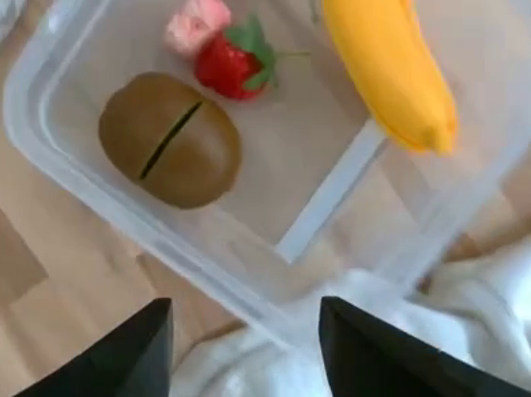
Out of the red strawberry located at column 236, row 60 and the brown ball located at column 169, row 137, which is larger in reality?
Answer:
The brown ball
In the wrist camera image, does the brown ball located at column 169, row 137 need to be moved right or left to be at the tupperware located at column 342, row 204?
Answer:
Right
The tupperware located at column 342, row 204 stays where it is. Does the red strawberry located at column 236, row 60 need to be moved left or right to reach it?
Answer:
Right
